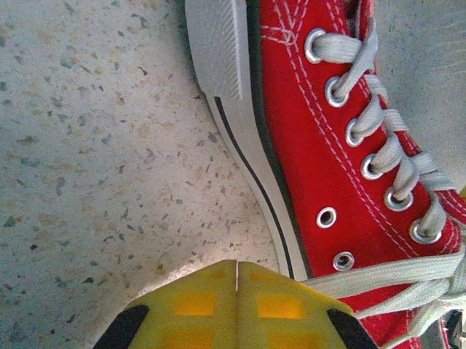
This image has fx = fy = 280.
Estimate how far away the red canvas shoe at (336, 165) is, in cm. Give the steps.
Actual span ≈ 6.4 cm
Edge pixels: (258, 200), (408, 134)
Apparent span = √((408 - 258)² + (200 - 134)²) = 164 px
Distance from the camera = focal length × actual span / apparent span = 280 × 6.4 / 164 = 10.9 cm
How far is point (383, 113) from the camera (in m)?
0.099
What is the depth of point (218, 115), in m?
0.105
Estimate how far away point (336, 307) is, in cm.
6.4
